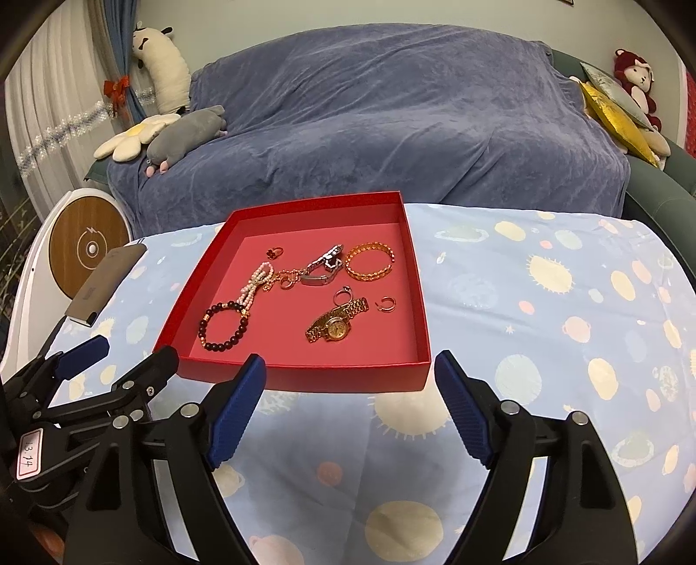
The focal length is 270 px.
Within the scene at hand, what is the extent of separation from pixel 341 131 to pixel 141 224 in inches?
37.94

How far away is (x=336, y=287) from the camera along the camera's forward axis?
292 millimetres

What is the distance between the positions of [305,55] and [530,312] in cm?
135.6

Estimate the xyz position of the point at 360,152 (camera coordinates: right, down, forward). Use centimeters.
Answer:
(3.8, -38.5, 73.0)

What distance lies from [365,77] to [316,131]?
1.359 feet

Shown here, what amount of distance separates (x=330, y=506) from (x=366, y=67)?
1.316 metres

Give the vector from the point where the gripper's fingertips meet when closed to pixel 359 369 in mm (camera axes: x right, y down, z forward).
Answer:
(6, 21, 42)

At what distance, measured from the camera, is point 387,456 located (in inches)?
6.47

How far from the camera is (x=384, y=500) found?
0.139 m

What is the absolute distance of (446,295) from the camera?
0.260 m

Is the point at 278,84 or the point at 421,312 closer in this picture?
the point at 421,312

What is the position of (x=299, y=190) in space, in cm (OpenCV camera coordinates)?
(-15.3, -29.4, 80.9)

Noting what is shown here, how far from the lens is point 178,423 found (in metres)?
0.062

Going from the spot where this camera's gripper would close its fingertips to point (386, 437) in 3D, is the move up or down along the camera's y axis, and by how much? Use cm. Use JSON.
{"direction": "down", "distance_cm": 7.9}

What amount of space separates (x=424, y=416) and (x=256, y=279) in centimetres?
22.8

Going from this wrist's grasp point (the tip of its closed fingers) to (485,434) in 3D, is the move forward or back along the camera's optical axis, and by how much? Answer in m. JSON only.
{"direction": "back", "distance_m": 0.066}

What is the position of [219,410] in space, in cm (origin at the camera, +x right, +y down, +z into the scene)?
(-4.2, 4.2, 7.4)

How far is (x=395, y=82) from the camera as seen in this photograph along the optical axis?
2.891 ft

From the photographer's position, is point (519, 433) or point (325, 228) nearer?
point (519, 433)

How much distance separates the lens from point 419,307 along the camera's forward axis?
20.8 centimetres

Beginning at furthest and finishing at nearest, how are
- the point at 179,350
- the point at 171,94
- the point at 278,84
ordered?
the point at 171,94 → the point at 278,84 → the point at 179,350

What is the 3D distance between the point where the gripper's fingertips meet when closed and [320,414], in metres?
0.098

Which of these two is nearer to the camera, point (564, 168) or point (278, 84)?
point (564, 168)

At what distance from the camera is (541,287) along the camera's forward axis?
9.73 inches

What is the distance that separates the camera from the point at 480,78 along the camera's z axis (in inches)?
32.78

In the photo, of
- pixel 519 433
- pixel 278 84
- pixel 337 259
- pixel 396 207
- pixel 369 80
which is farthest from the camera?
pixel 278 84

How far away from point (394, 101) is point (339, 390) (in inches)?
42.99
